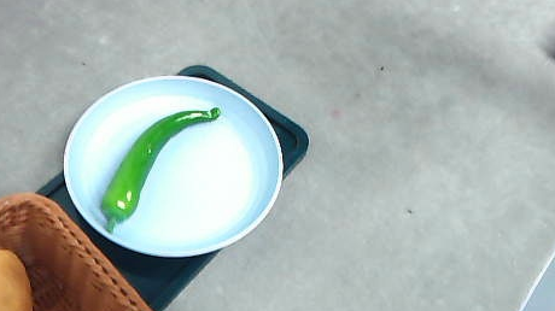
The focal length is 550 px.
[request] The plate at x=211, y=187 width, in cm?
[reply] 20.2 cm
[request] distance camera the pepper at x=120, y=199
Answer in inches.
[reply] 19.0 in
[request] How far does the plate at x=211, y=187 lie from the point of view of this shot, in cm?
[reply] 52.0 cm
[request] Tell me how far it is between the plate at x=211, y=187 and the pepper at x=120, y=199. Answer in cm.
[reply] 8.9 cm
